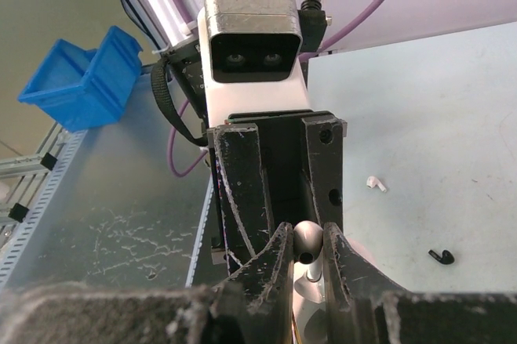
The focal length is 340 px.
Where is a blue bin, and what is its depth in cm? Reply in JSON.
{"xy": [81, 81], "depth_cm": 65.4}
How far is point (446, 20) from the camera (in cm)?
71.2
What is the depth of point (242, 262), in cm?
18.9
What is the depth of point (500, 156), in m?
0.477
